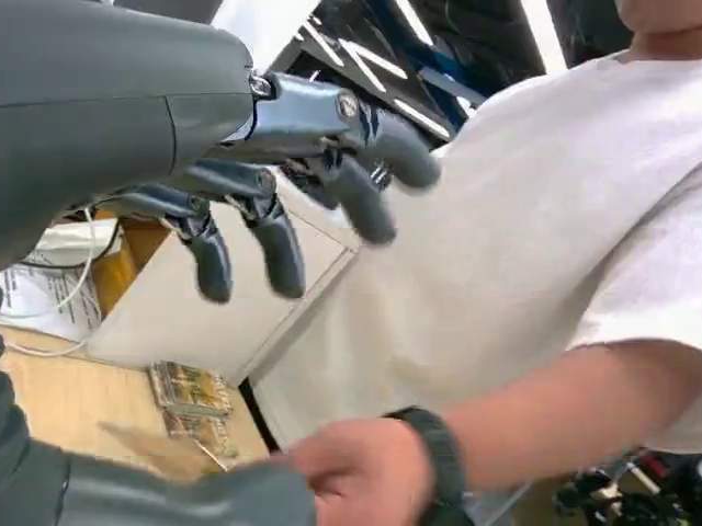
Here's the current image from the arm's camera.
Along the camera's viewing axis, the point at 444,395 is 496 millimeters out.
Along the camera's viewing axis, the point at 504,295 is 474 millimeters out.
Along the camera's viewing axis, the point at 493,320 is 477 millimeters out.
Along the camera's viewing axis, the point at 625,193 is 438 millimeters out.
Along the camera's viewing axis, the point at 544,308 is 461 millimeters out.
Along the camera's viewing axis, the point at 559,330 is 461 millimeters out.
